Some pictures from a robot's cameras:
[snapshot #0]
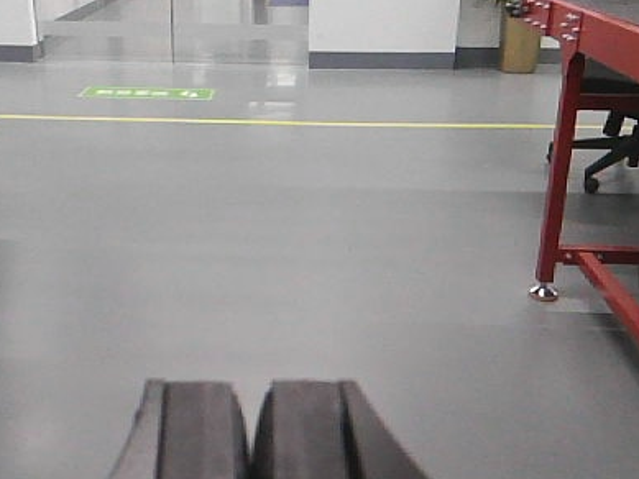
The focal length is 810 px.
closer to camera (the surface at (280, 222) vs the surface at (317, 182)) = The surface at (280, 222)
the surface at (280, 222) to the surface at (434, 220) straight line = 1.7 ft
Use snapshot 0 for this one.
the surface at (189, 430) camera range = 0.3 ft
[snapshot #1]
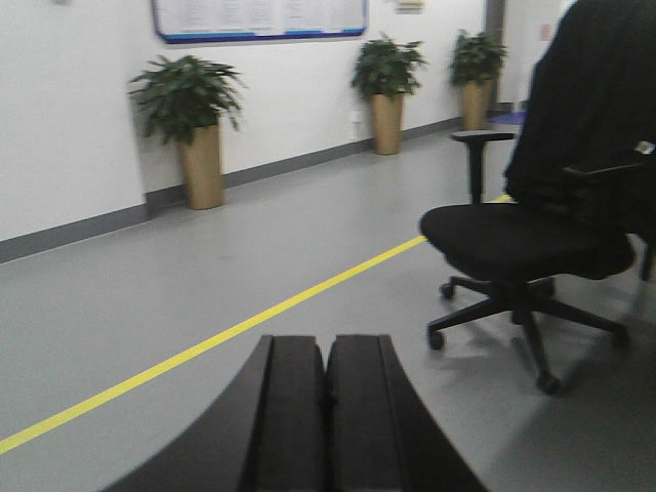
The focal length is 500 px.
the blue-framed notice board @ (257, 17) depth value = 11.9 ft
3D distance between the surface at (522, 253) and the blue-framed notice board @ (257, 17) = 9.4 ft
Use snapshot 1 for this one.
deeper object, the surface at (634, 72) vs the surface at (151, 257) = The surface at (151, 257)
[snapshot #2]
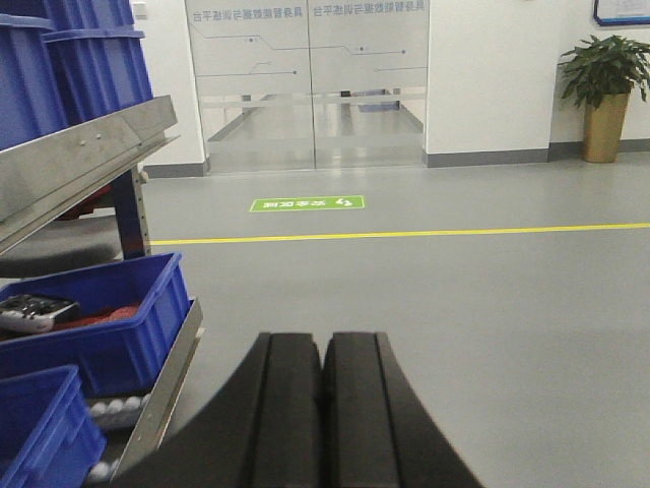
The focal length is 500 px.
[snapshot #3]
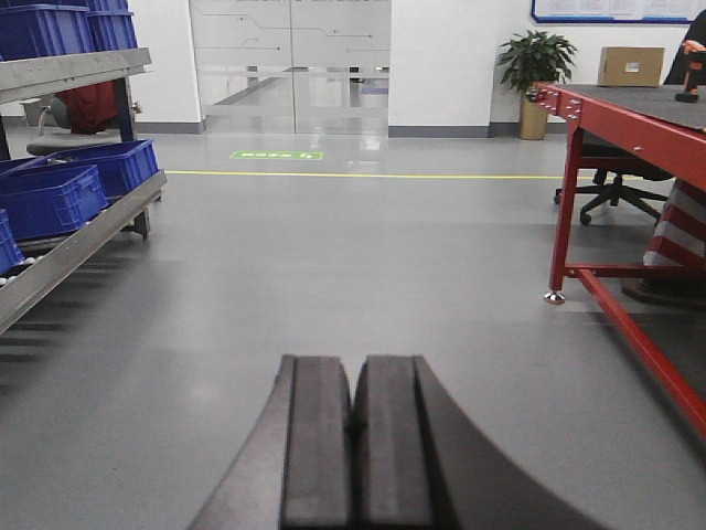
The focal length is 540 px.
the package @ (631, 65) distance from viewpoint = 7.3 ft
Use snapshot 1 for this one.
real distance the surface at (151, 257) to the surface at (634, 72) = 7.4 ft
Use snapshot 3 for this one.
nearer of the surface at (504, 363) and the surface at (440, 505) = The surface at (440, 505)
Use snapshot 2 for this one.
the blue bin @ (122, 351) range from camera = 3.3 ft
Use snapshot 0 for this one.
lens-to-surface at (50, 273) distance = 7.7 ft
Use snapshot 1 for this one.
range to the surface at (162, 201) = 11.6 ft
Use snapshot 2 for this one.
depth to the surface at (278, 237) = 9.2 ft
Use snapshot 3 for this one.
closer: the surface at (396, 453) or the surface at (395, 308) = The surface at (396, 453)
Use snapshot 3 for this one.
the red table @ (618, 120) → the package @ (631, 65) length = 2.4 ft
